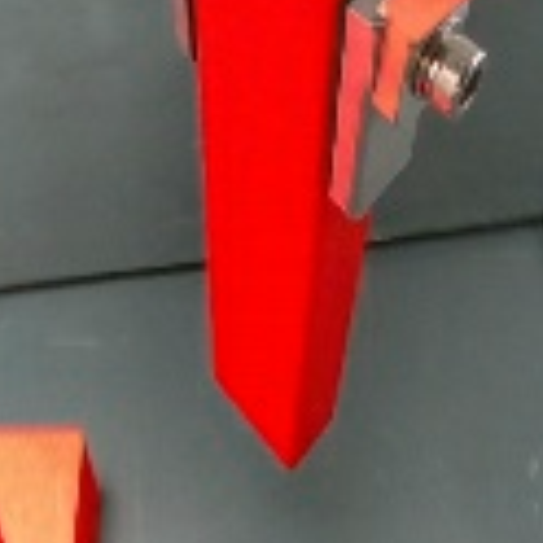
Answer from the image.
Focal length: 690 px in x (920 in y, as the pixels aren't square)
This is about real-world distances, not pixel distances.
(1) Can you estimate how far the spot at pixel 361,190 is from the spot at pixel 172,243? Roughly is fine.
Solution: approximately 25 centimetres
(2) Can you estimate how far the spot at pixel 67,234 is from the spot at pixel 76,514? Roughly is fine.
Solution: approximately 13 centimetres
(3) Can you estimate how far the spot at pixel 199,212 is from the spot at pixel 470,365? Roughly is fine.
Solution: approximately 16 centimetres
